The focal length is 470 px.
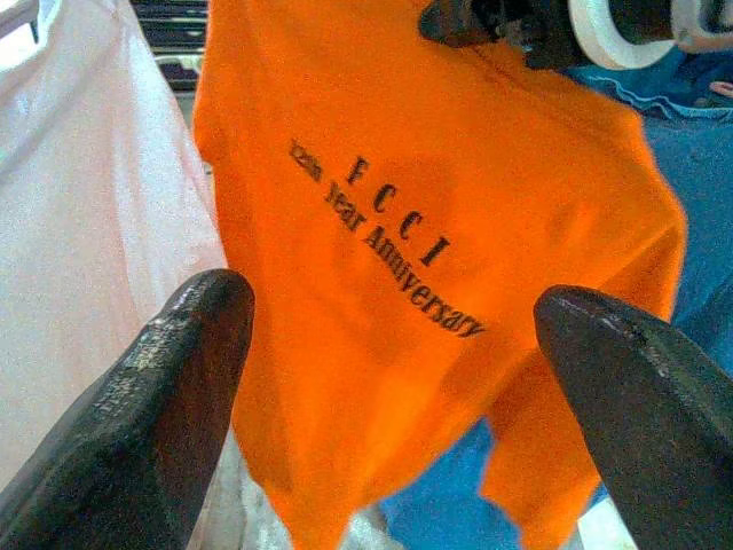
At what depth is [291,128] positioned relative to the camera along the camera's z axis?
15.23 inches

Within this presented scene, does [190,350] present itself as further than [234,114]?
No

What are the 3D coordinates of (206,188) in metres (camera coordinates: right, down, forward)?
(-0.139, -0.074, 0.394)

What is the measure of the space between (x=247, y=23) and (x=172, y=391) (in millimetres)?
383

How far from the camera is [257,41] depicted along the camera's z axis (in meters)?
0.373

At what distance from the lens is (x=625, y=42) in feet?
0.564

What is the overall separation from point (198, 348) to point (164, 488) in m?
0.020

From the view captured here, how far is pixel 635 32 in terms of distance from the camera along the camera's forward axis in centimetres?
17.0

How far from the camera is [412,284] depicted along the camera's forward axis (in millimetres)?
344

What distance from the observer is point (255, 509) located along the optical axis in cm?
66.9

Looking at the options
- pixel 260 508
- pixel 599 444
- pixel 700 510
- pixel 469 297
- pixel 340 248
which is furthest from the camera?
pixel 260 508

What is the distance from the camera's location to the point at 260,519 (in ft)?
2.183

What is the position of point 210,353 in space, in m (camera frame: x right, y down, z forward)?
(-0.026, 0.013, 0.075)

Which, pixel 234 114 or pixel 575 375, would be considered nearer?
pixel 575 375

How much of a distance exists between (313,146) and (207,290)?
1.017 ft

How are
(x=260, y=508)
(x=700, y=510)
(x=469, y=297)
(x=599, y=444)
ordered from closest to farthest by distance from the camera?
(x=700, y=510), (x=599, y=444), (x=469, y=297), (x=260, y=508)

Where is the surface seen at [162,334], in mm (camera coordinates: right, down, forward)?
(-32, 9, 71)

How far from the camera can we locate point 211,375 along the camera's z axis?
76 mm

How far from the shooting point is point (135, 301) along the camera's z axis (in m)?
0.358

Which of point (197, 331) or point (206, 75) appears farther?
point (206, 75)

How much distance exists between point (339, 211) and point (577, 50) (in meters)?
0.221

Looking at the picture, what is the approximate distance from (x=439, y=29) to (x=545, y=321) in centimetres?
18.5
